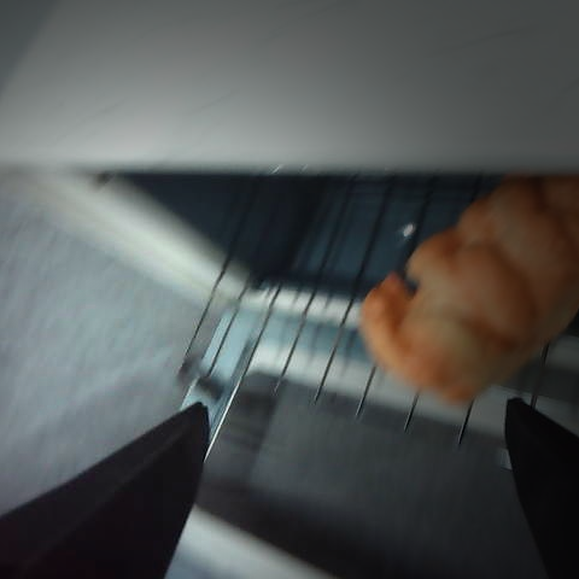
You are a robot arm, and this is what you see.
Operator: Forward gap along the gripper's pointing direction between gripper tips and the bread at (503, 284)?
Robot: About 2.5 inches
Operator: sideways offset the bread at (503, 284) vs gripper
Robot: 1.9 inches right
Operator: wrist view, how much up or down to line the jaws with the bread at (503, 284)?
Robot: 0.3 inches up
